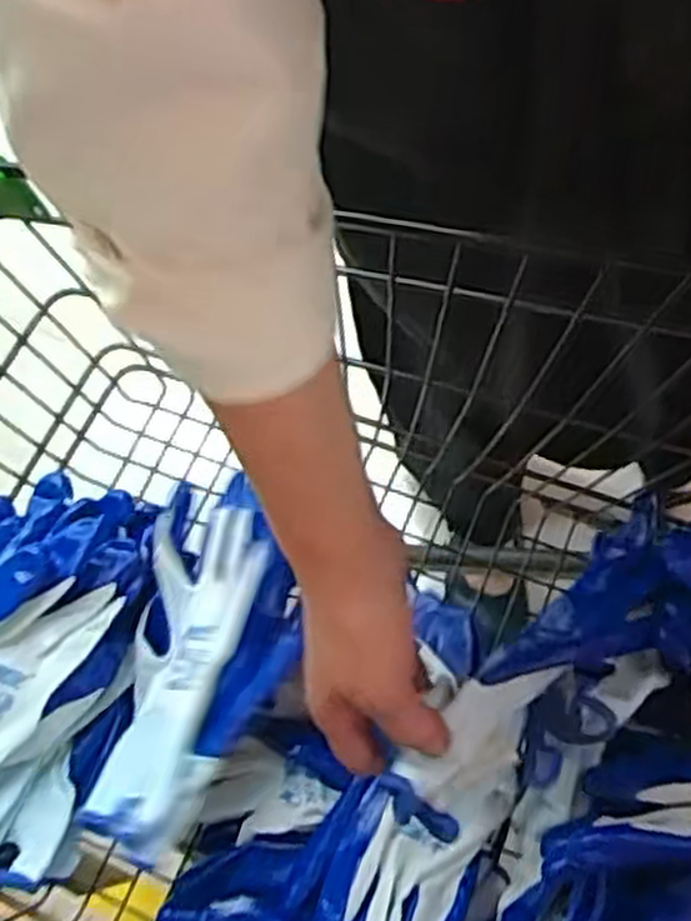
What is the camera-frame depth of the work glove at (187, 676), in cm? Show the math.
Edge pixels: (241, 472), (138, 863)
True size across the view ~ 25.2 cm
Size in pixels = sqrt((241 - 138)**2 + (863 - 472)**2) = 404 px
Focal length ~ 950 px
Distance = focal length * true size / size in pixels = 950 * 25.2 / 404 = 59.3 cm
